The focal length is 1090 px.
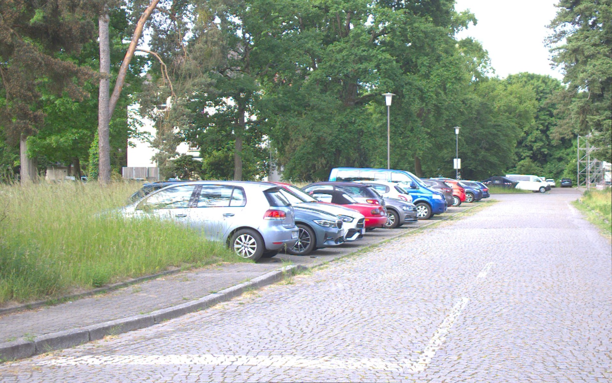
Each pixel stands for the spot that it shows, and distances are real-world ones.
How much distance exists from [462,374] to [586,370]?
109cm

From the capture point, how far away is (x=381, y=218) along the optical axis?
96.3 ft

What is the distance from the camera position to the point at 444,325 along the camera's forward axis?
11475mm

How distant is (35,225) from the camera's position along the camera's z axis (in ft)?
45.0

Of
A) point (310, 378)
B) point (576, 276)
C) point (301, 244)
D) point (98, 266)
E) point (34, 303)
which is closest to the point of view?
point (310, 378)

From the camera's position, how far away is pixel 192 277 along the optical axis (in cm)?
1600

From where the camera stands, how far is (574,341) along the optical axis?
422 inches

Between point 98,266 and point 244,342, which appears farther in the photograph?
point 98,266

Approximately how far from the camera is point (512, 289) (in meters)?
15.3

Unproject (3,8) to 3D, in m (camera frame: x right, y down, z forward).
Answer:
(-5.41, -3.21, 19.69)

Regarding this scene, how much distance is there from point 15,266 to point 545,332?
602cm

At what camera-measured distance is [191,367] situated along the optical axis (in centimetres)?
926

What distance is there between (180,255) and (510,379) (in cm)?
893

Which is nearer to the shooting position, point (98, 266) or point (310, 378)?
point (310, 378)

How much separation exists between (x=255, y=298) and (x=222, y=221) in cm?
528

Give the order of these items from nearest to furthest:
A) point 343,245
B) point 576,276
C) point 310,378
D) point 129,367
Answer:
point 310,378 < point 129,367 < point 576,276 < point 343,245

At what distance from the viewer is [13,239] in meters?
12.5

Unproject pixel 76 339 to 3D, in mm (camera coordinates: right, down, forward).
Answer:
(-2175, 1438, 10458)

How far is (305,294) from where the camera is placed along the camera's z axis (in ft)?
49.5

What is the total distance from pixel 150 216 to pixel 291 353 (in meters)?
7.53

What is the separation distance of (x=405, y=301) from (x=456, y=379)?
533 cm

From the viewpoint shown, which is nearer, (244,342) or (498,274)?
(244,342)

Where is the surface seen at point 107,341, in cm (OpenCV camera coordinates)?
(-197, 153, 1093)
